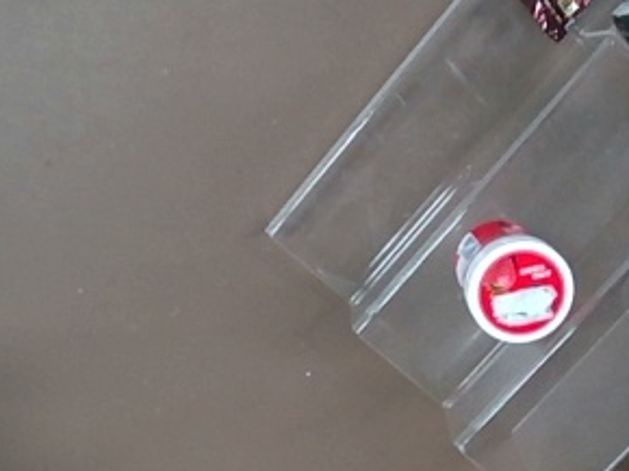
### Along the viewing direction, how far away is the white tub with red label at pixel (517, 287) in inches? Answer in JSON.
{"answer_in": 15.3}

